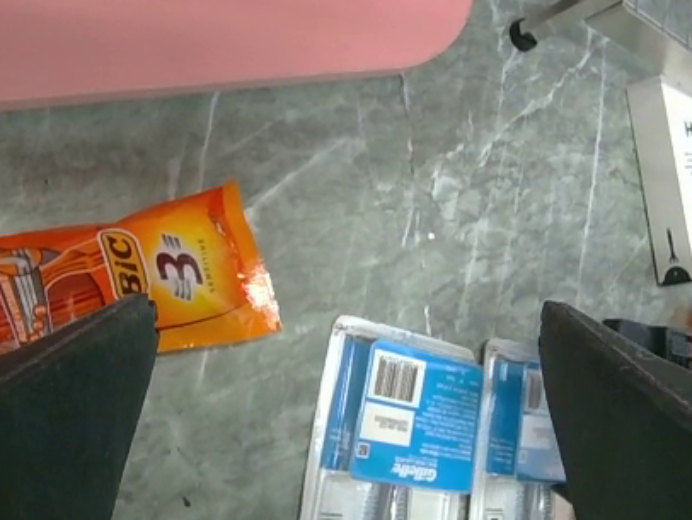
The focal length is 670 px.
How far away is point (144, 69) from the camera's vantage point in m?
0.29

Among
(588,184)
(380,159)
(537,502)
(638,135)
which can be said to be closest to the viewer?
(380,159)

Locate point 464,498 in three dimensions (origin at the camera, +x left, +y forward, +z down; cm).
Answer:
(-7.0, 39.4, 14.0)

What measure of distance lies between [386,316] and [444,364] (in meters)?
0.04

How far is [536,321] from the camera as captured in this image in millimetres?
446

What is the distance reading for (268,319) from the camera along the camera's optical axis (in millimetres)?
305

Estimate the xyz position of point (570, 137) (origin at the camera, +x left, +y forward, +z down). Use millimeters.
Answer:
(-169, 491, -92)

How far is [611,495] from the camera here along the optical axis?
10.4 centimetres

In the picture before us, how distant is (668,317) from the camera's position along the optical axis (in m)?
0.53

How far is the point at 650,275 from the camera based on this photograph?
525 mm

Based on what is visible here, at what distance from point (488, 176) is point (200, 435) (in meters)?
0.24

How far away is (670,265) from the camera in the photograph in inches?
20.34

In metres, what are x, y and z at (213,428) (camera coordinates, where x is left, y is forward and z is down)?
(0.062, 0.318, 0.079)

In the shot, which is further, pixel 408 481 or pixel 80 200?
pixel 408 481

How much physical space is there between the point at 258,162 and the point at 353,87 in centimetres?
8.0

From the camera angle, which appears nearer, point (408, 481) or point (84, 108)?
point (84, 108)

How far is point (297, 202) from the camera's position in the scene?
0.36 metres

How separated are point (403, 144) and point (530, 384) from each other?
16.6 centimetres

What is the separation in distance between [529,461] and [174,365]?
22.2 centimetres

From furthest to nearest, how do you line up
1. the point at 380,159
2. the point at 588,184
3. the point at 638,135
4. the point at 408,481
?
the point at 638,135
the point at 588,184
the point at 380,159
the point at 408,481

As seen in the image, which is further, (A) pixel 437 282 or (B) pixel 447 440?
(A) pixel 437 282

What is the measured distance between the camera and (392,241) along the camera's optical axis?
1.273ft

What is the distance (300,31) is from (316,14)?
15 millimetres
